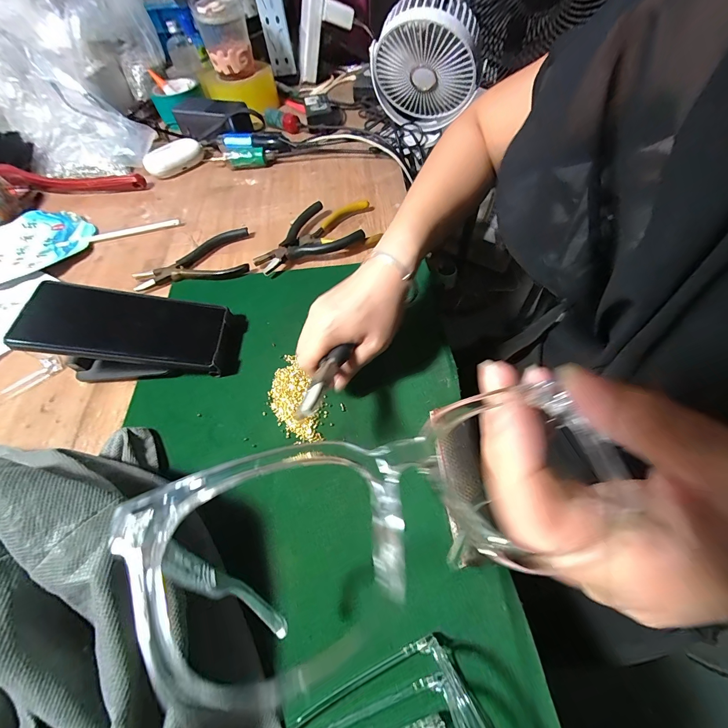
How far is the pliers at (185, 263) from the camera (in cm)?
41.2
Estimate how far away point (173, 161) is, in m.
0.52
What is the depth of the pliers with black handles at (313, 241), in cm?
41.0
